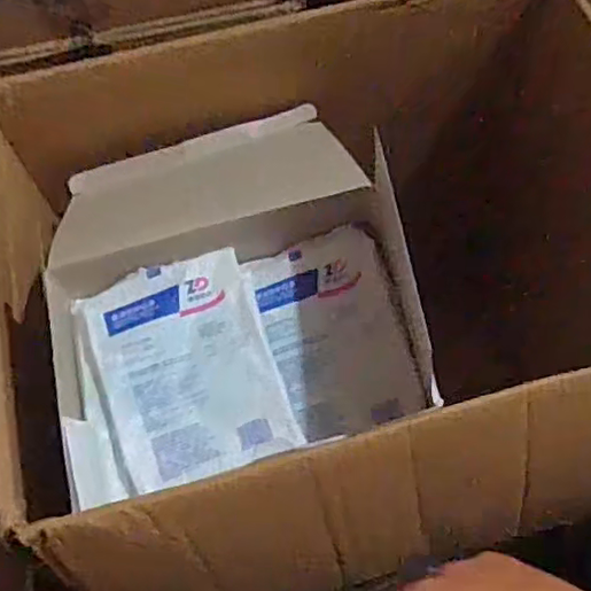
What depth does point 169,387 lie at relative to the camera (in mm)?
526

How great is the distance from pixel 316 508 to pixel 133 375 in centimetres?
17.0

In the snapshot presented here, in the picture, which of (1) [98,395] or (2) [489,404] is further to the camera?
(1) [98,395]

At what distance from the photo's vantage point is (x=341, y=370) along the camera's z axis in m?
0.554

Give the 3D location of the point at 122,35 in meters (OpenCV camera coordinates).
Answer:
(-0.158, -0.239, 0.667)

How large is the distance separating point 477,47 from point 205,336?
411 mm

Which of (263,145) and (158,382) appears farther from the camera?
(263,145)

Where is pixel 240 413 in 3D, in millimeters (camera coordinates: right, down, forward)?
(-41, 89, 520)

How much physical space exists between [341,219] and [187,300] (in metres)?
0.144

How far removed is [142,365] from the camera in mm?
531

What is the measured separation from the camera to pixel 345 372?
554 millimetres

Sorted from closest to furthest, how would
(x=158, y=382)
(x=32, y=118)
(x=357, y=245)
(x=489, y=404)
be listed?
(x=489, y=404)
(x=158, y=382)
(x=357, y=245)
(x=32, y=118)

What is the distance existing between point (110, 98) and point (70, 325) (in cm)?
25.8

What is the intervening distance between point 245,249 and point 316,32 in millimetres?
245

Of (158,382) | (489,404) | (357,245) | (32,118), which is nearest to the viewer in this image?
(489,404)

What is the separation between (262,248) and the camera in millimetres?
593

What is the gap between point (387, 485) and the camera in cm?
47.9

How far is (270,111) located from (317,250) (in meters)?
0.215

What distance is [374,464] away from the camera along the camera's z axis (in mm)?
463

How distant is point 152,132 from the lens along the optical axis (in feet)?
2.419

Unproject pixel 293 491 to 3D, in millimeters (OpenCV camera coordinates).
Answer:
(-1, 131, 456)

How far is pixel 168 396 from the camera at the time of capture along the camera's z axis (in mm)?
524
